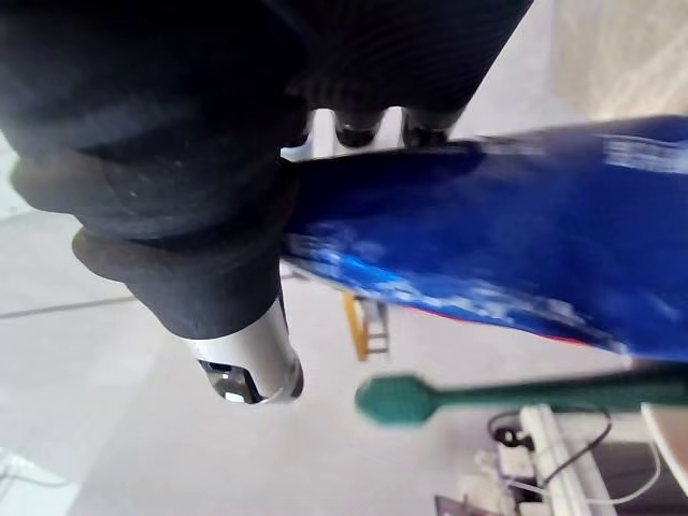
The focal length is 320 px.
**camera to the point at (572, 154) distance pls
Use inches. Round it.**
3in

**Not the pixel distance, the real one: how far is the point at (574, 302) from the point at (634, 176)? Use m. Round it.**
0.03m

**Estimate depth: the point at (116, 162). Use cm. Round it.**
4cm

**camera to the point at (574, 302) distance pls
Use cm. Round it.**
6cm

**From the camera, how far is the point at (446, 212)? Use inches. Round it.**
3in

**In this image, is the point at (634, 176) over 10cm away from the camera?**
no

